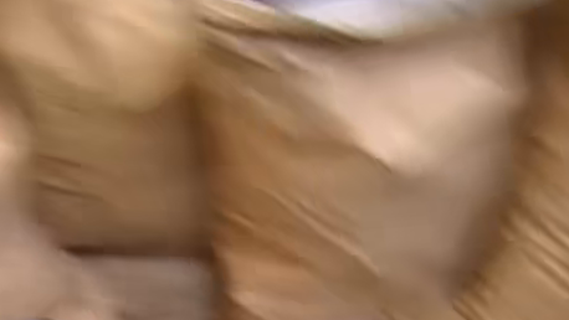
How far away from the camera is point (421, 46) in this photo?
2.281ft

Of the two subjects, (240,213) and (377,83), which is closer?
(377,83)

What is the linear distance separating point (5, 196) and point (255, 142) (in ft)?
0.79

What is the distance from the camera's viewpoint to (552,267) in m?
0.94

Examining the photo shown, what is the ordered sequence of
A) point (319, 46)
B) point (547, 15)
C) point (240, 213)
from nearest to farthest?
point (319, 46) < point (547, 15) < point (240, 213)

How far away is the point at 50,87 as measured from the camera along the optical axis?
2.743 ft

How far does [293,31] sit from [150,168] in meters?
0.29

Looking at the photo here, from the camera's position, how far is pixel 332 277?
2.974 feet

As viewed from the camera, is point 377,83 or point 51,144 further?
point 51,144

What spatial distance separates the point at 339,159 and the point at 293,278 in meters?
0.21

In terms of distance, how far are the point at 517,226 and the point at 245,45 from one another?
0.41 metres

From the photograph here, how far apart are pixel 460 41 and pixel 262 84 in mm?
160

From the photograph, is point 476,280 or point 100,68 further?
point 476,280

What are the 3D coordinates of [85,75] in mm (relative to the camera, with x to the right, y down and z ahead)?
(-196, -83, 827)

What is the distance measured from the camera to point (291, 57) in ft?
2.24

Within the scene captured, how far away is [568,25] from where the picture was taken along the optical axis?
754 mm

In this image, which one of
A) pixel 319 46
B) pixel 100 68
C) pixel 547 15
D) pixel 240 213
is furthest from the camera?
pixel 240 213

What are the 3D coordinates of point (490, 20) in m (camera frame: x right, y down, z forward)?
(0.160, -0.110, 0.695)

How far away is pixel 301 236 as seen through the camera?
873mm

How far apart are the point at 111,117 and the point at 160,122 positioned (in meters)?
0.05

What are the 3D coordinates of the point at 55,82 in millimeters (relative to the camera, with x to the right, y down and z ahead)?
(-228, -77, 833)

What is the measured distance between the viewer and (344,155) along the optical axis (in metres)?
0.76

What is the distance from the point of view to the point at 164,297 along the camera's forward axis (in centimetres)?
104.9
